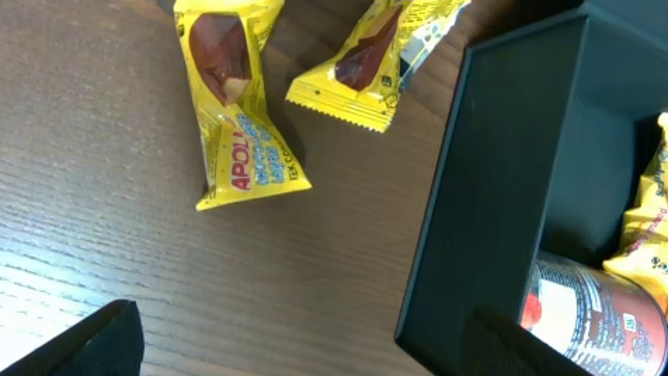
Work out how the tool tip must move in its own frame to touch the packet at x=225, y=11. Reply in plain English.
Roughly 0.034 m left, 0.043 m up and 0.151 m forward.
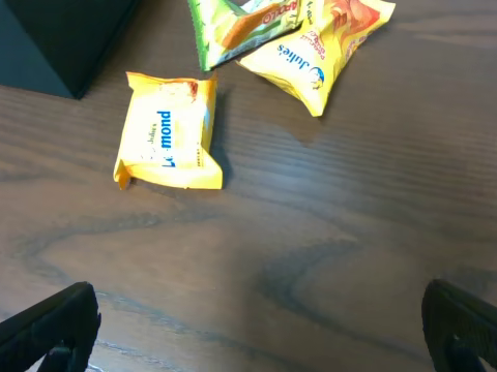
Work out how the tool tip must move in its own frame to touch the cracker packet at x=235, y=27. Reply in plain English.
Roughly 0.014 m left, 0.074 m up and 0.178 m forward.
